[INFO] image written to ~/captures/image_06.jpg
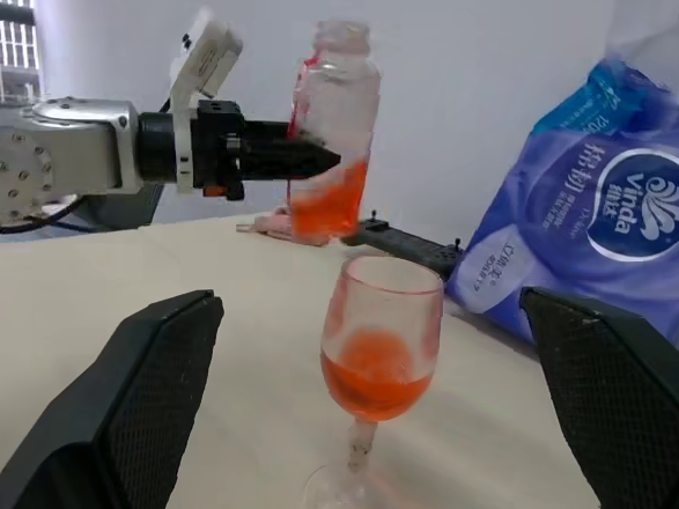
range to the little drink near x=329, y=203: 35.2 centimeters
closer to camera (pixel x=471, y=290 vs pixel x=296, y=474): pixel x=296, y=474
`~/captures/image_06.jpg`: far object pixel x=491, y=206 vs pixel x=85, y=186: pixel x=491, y=206
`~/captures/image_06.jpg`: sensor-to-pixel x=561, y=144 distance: 57.0 centimeters
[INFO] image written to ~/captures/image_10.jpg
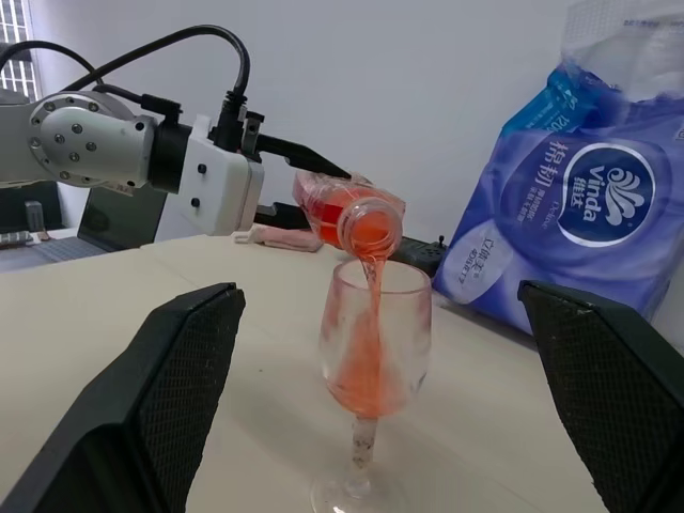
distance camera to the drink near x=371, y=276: 24.1 centimeters
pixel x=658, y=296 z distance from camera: 46.2 centimeters
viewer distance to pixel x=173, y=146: 27.2 centimeters
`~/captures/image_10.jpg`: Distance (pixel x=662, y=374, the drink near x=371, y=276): 18.2 centimeters
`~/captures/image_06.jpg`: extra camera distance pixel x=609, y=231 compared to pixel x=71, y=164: 22.9 centimeters
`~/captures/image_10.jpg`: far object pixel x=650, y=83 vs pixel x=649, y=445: pixel x=650, y=83
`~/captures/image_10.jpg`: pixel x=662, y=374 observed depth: 6.1 centimeters
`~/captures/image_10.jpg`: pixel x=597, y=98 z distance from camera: 54.7 centimeters
